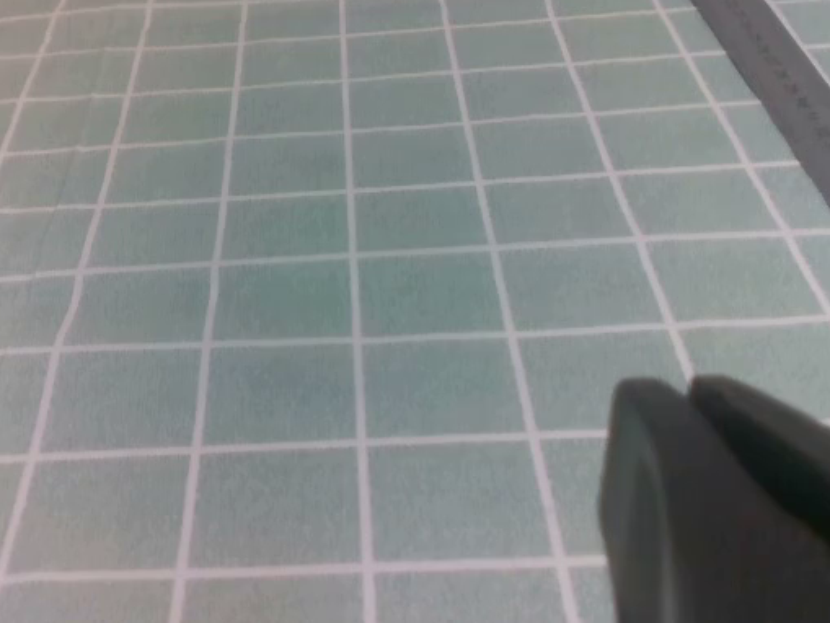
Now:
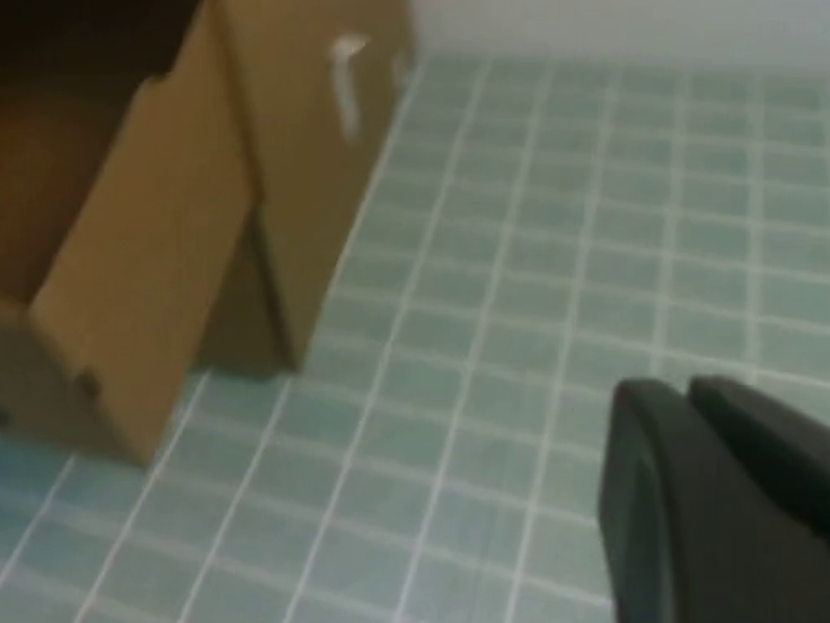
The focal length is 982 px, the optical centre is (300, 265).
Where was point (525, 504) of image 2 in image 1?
[114, 144]
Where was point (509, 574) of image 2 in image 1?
[97, 203]
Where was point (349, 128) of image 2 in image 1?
out of view
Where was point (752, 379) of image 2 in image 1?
[350, 3]
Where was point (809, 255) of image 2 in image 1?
out of view
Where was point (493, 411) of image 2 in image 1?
[71, 84]
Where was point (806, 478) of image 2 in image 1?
on the gripper
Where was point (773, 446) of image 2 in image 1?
on the gripper
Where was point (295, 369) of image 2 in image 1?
out of view
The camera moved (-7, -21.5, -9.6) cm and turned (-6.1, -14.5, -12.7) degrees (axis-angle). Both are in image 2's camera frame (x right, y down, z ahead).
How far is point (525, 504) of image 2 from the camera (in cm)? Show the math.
In image 1: (114, 144)
Lens distortion: small
With the camera's turn undone = (114, 144) rotated by (6.1, 14.5, 12.7) degrees = (405, 28)
Shift in y = 28 - 504 = -476 px
Pixels from centre = 28 - 265 = -237 px
Depth = (focal length * move down - pixels from centre * move ahead) / shift = (982 * (-21.5) - (-237) * (-9.6)) / (-476) = (-21113 - 2275.2) / (-476) = -23388.2 / (-476) = 49.1 cm
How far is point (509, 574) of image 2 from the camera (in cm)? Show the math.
In image 1: (97, 203)
Lens distortion: small
With the camera's turn undone = (97, 203) rotated by (6.1, 14.5, 12.7) degrees = (376, 84)
Shift in y = 84 - 574 = -490 px
Pixels from centre = 84 - 265 = -181 px
Depth = (focal length * move down - pixels from centre * move ahead) / shift = (982 * (-21.5) - (-181) * (-9.6)) / (-490) = (-21113 - 1737.6) / (-490) = -22850.6 / (-490) = 46.6 cm
